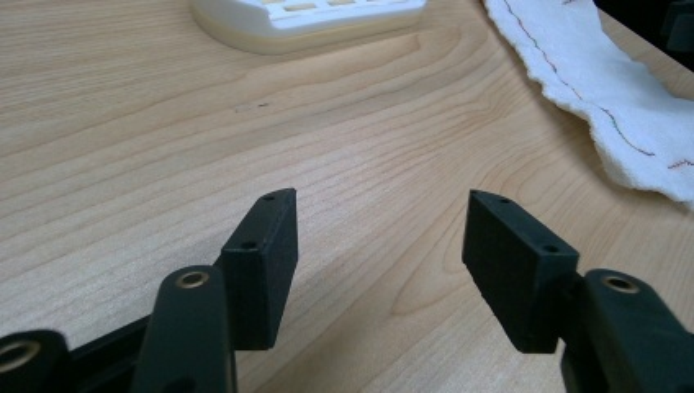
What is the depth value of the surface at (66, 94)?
14.0 cm
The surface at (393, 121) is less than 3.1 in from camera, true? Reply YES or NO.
NO
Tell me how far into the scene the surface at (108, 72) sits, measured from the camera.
15.2 cm
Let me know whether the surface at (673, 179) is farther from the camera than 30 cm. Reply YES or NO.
NO
